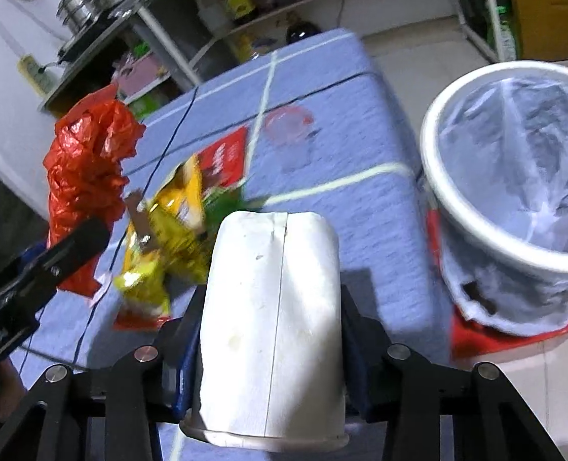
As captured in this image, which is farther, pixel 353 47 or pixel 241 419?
pixel 353 47

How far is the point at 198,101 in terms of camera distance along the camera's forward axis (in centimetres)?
50.0

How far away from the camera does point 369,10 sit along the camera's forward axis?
101.8 centimetres

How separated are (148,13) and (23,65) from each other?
2.311 ft

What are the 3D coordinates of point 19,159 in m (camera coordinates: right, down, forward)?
(-1.135, -0.291, 0.956)

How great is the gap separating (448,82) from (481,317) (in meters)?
0.93

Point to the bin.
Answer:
(539, 190)

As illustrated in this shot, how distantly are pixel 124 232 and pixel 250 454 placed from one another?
30.0cm

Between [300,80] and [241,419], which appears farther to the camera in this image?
[300,80]

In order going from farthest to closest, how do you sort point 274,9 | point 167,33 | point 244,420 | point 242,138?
point 274,9, point 167,33, point 242,138, point 244,420

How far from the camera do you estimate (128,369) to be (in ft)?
0.22

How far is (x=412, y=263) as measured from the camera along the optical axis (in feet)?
0.54

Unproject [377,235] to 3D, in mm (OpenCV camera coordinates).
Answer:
(58, 3, 187)

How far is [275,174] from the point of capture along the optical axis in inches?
10.74

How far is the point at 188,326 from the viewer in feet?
0.30

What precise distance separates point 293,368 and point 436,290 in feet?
0.36

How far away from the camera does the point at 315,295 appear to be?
3.87 inches

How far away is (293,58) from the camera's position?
42.7 centimetres
